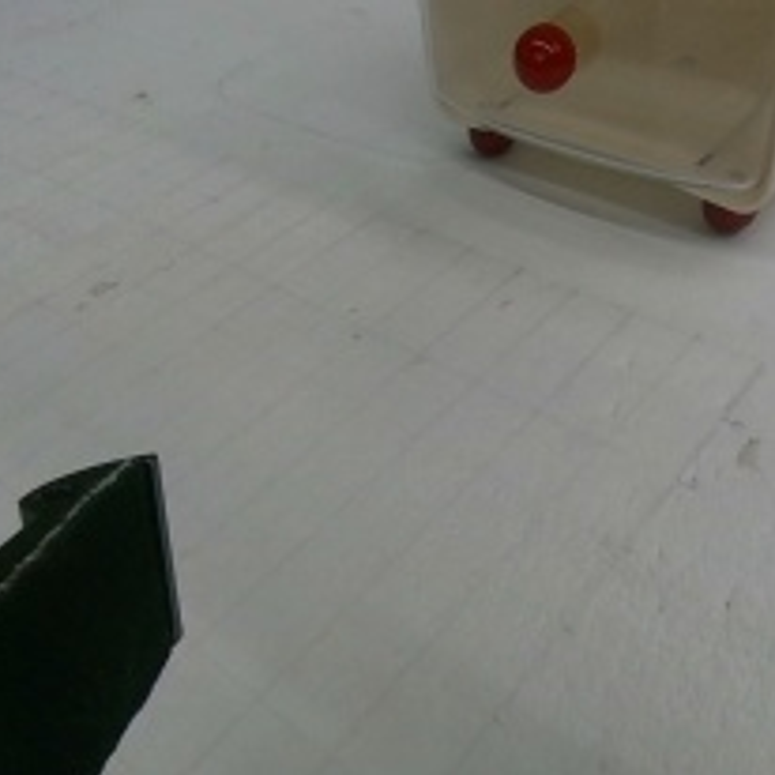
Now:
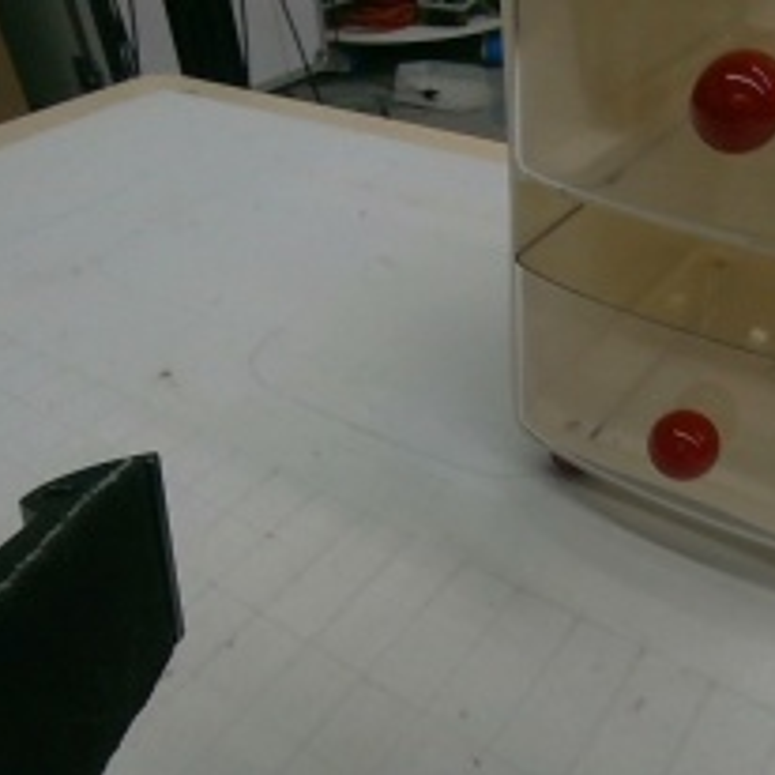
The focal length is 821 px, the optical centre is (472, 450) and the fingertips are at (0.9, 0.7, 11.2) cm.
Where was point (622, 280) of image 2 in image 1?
out of view
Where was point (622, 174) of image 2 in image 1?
out of view
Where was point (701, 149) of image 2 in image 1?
out of view
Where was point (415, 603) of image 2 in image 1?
[329, 240]
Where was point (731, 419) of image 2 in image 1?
[591, 43]
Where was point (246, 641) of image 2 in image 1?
[180, 265]
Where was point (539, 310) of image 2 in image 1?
out of view
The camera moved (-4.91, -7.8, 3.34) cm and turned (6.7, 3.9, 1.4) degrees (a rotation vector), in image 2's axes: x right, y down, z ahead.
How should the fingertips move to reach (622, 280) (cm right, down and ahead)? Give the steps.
In image 1: out of view, so can't triangulate
Depth ≈ 20.1 cm
Right of the camera = (x - centre x) * depth / focal length = (622 - 472) * 20.1 / 821 = 3.7 cm
Down from the camera = (y - centre y) * depth / focal length = (280 - 450) * 20.1 / 821 = -4.2 cm
Offset = (right, down, depth) - fingertips = (3.7, -4.2, 20.1) - (0.9, 0.7, 11.2) = (2.8, -4.9, 8.9) cm
Between the fingers? no
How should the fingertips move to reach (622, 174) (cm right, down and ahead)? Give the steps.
In image 1: out of view, so can't triangulate
Depth ≈ 18.7 cm
Right of the camera = (x - centre x) * depth / focal length = (622 - 472) * 18.7 / 821 = 3.4 cm
Down from the camera = (y - centre y) * depth / focal length = (174 - 450) * 18.7 / 821 = -6.3 cm
Offset = (right, down, depth) - fingertips = (3.4, -6.3, 18.7) - (0.9, 0.7, 11.2) = (2.5, -7.0, 7.5) cm
Between the fingers? no
